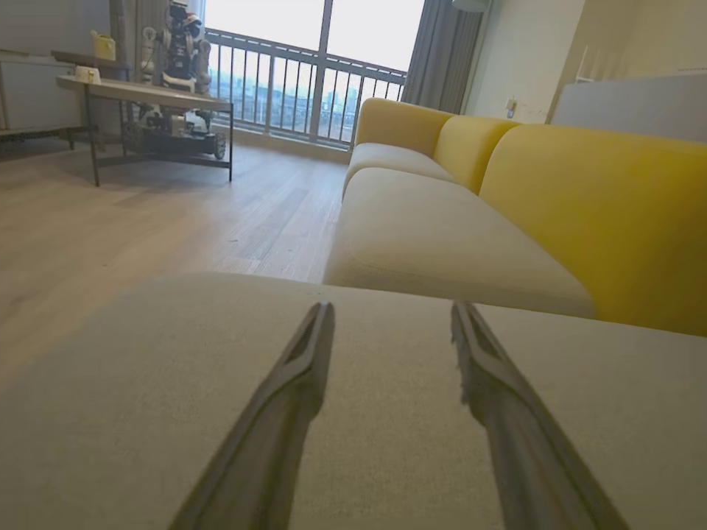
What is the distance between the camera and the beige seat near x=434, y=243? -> ~77 cm
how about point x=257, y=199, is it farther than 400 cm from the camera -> no
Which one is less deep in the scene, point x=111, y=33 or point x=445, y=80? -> point x=111, y=33
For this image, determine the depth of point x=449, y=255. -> ~73 cm
